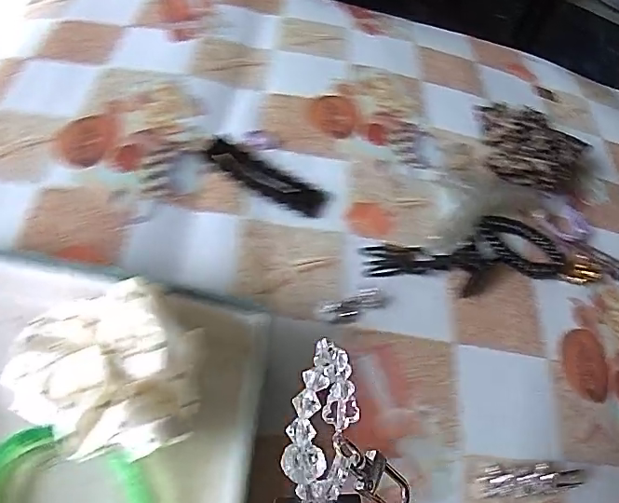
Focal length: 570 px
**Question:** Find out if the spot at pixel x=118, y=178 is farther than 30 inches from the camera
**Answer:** No.

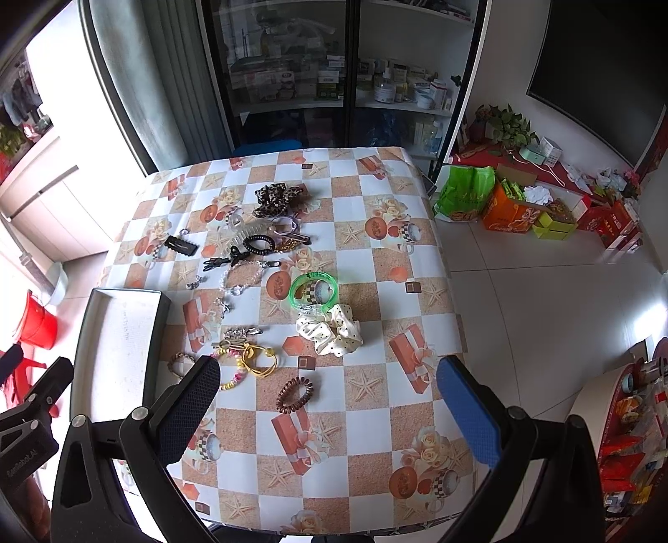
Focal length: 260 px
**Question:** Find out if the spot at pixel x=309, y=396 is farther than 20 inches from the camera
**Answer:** No.

